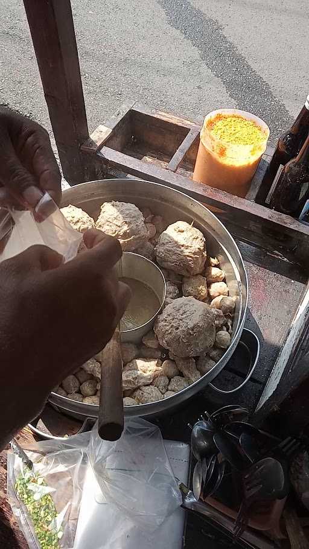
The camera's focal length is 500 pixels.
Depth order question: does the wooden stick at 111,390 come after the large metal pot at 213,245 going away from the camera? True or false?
false
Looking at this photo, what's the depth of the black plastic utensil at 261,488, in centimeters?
I'd estimate 64.5 centimetres.
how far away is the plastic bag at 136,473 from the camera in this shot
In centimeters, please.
It's roughly 76.4 centimetres from the lens.
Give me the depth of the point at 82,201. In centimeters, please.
Looks like 95.2 centimetres.
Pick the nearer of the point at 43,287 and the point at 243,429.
Pretty sure it's the point at 43,287.
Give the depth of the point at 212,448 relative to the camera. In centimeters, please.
69.3 centimetres or so.
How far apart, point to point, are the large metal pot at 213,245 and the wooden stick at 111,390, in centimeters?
Approximately 38.8 centimetres.
